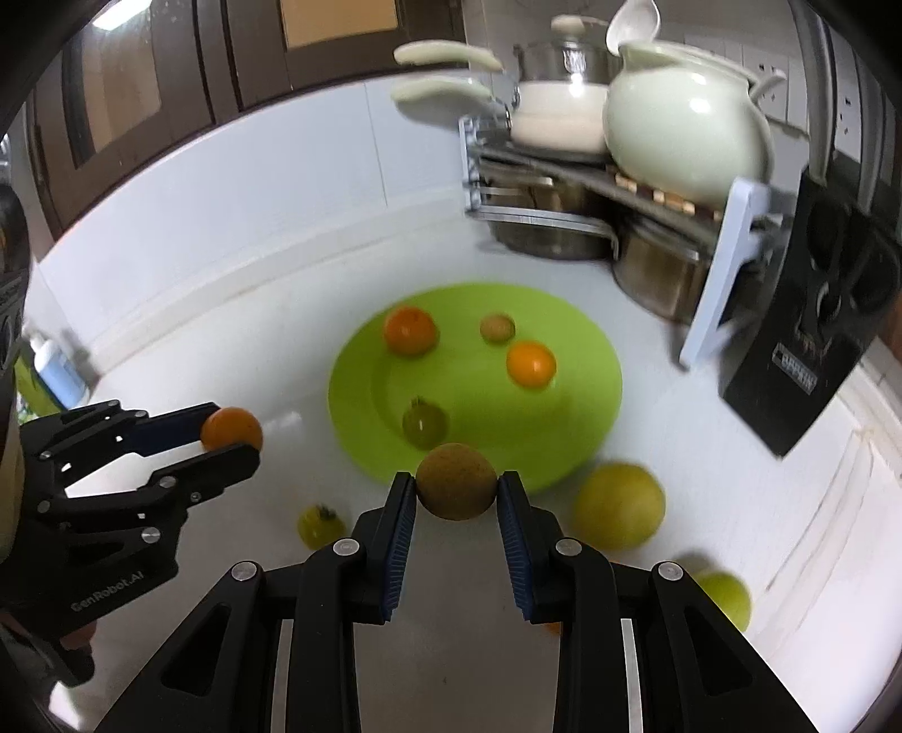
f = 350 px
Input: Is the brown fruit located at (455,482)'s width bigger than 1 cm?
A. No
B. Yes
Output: B. Yes
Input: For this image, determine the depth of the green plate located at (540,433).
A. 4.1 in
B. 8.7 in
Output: B. 8.7 in
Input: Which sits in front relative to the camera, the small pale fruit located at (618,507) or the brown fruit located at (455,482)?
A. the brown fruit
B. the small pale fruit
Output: A. the brown fruit
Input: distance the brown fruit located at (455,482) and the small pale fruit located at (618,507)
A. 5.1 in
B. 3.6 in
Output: B. 3.6 in
